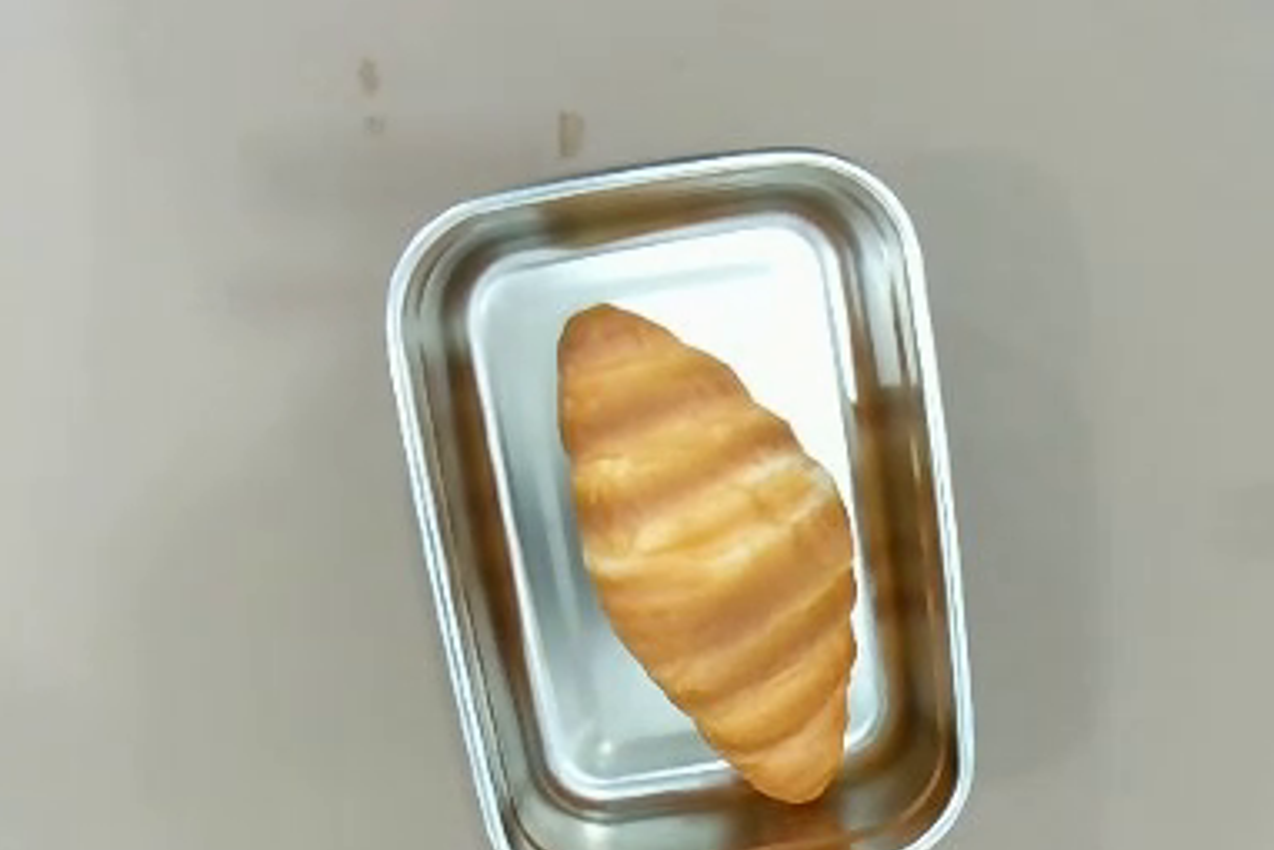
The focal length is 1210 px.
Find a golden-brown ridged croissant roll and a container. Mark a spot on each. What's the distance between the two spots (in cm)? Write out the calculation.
Golden-brown ridged croissant roll: pixel (712, 525), depth ≈ 29.6 cm
Container: pixel (778, 258), depth ≈ 32.0 cm
Gap in the image plane ≈ 7.7 cm
Depth gap = 32.0 − 29.6 = 2.4 cm
Straight-line distance = √(gap in the image plane² + depth gap²) = √(7.7² + 2.4²) = 8.1 cm
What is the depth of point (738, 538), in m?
0.297
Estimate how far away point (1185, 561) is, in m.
0.345
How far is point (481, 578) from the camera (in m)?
0.335
